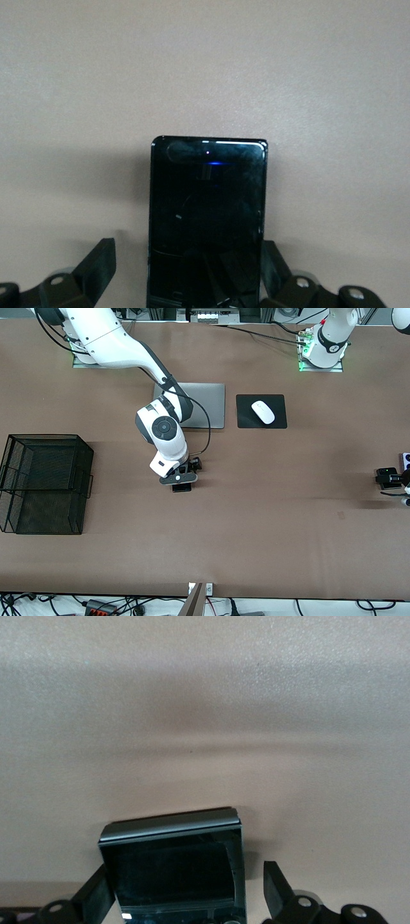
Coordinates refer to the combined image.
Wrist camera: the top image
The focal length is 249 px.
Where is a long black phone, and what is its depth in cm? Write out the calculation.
Pixel: (206, 221)
Endpoints: (149, 221), (263, 225)
Size in the image = √((263 - 149)² + (225 - 221)²) = 114 px
True size ≈ 6.6 cm
Depth = focal length × true size / size in the image = 249 × 6.6 / 114 = 14.4 cm
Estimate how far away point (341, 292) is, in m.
0.097
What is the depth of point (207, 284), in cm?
14.2
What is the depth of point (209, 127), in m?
0.161
